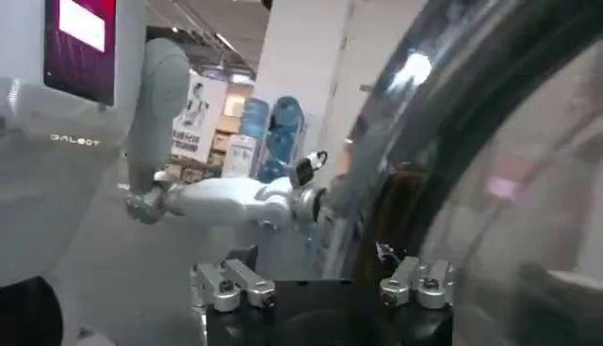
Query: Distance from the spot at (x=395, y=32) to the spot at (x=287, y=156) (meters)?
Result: 2.02 m.
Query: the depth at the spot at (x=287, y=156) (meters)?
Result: 3.87 m.
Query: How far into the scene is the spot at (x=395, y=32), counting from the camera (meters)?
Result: 3.75 m.
